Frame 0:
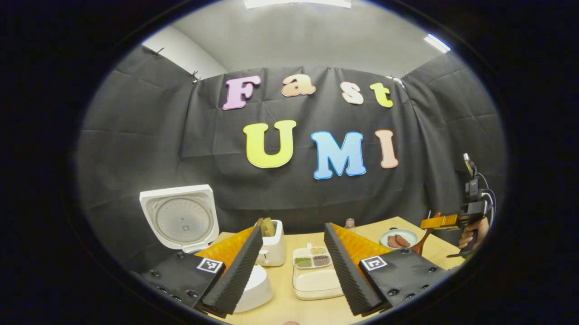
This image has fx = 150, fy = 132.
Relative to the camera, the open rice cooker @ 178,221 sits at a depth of 32 cm.
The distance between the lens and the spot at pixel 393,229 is 58 cm.
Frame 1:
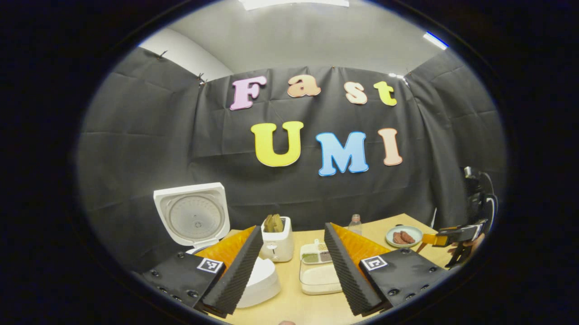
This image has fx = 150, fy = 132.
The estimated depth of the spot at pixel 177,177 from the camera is 76 cm.
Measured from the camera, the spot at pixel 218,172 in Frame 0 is 86 cm away.
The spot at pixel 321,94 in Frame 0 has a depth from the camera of 92 cm.
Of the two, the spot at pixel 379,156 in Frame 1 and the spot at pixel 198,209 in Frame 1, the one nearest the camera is the spot at pixel 198,209 in Frame 1.
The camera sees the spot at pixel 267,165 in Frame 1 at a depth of 93 cm.
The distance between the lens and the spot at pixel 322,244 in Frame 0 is 63 cm.
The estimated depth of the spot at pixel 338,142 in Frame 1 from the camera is 92 cm.
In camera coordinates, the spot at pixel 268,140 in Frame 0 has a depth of 91 cm.
